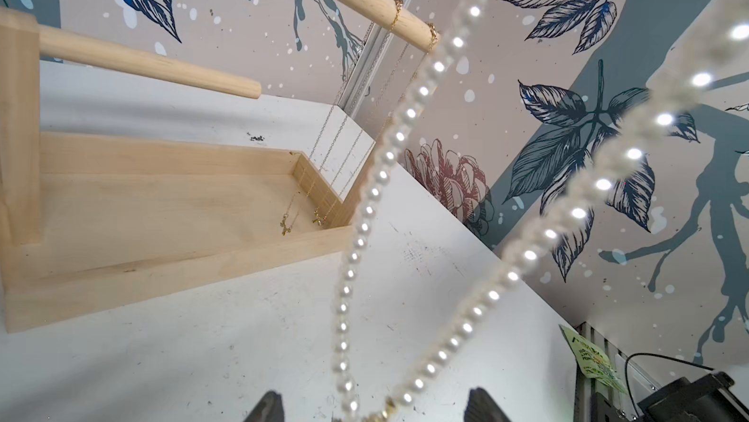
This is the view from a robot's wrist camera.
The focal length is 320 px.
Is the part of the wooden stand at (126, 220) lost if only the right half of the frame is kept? yes
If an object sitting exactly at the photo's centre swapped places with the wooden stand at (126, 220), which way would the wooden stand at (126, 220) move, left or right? right
